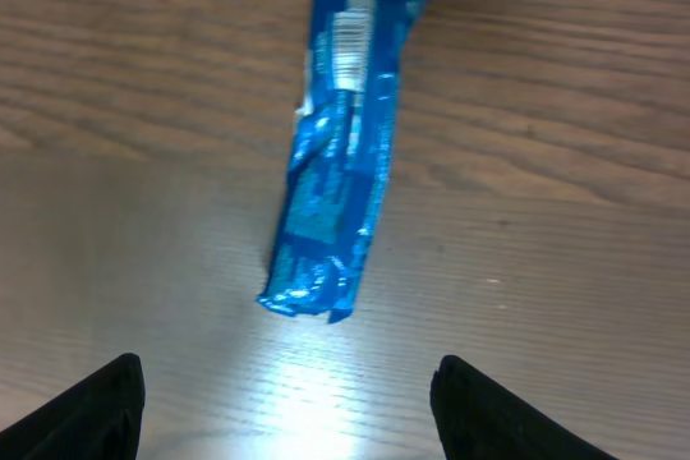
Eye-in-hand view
(1) What left/right and up/down correction puts the white barcode dead ahead of the jaws? Use a full sentence.
Solution: To aim the arm at the white barcode, jog it 0.034 m to the right and 0.067 m up.
(2) How far ahead, along the approach direction, is the white barcode from the gripper fingers? Use a full sentence.
Solution: For the fingertips to be even with the white barcode, the arm must advance 0.144 m.
